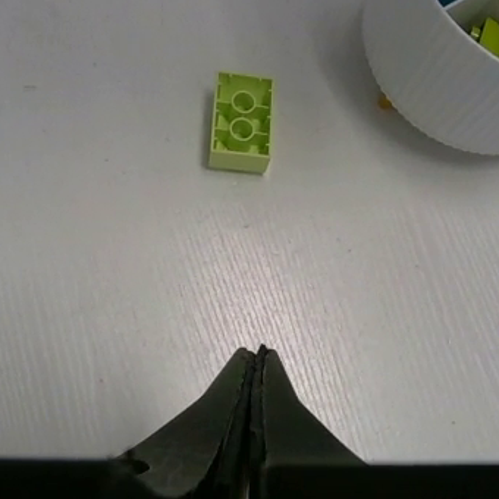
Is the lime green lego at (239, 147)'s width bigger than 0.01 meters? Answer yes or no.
Yes.

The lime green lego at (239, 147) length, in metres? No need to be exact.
0.05

